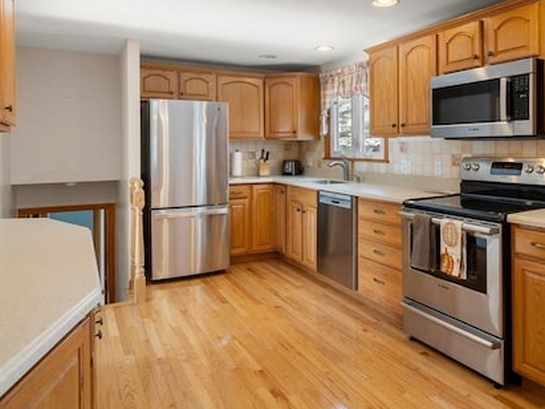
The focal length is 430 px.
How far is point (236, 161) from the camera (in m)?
5.066
